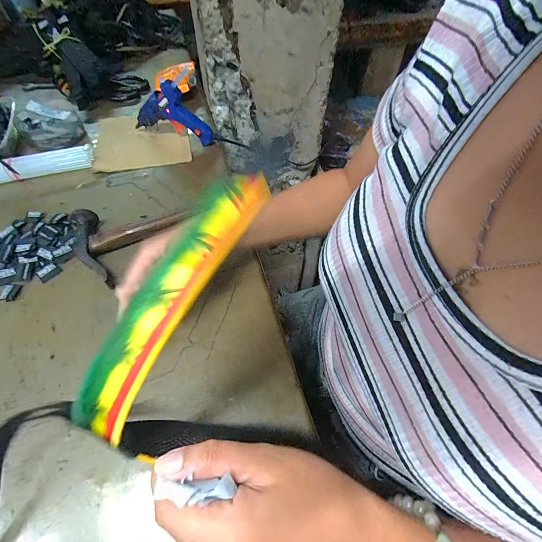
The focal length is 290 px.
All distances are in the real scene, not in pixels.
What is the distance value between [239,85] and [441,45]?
14.47 inches

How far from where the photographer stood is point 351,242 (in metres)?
0.225

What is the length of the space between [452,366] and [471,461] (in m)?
0.046

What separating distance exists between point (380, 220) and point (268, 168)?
464 mm

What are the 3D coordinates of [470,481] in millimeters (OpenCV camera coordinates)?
(101, 107, 148)

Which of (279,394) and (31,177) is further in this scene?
(31,177)

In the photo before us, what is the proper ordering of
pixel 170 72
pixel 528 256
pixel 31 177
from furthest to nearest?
pixel 170 72, pixel 31 177, pixel 528 256

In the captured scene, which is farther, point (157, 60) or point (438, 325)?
point (157, 60)

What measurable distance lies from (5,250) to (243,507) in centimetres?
42.0

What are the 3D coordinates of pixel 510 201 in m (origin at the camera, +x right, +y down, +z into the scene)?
(0.116, -0.034, 0.142)

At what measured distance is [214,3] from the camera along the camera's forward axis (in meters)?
0.395

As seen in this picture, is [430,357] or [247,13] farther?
[247,13]

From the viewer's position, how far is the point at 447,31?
19.8 centimetres

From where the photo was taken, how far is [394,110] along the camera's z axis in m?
0.261

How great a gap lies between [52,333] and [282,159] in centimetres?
50.0

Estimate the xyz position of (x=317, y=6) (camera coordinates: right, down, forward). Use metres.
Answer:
(0.067, -0.379, 0.420)

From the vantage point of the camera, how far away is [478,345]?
14.7 cm

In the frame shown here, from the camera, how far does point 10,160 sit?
450mm

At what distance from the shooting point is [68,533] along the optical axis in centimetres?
23.1

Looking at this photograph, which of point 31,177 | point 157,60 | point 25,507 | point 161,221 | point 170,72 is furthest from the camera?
point 157,60

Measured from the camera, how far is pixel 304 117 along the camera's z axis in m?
0.548

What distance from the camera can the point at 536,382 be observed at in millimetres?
127

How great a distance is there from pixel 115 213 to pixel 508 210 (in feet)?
1.467
